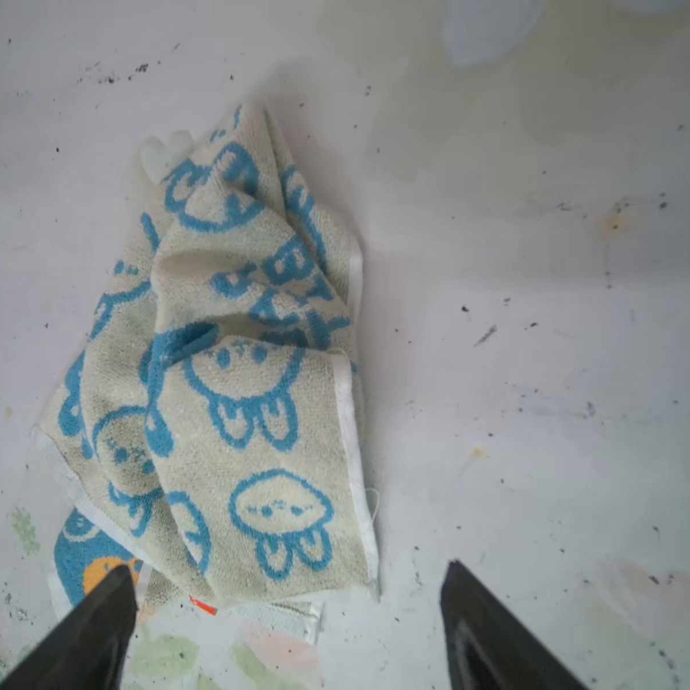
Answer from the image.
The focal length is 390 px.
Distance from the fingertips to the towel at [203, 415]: 8.3 centimetres.
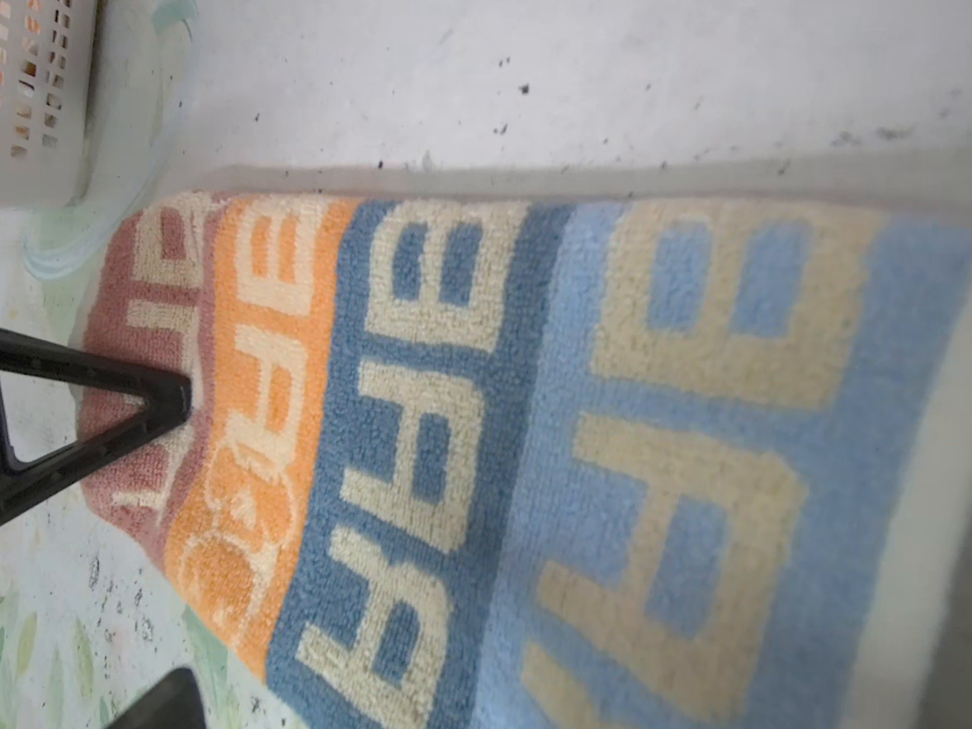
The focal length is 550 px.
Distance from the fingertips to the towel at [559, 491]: 3.6 centimetres.
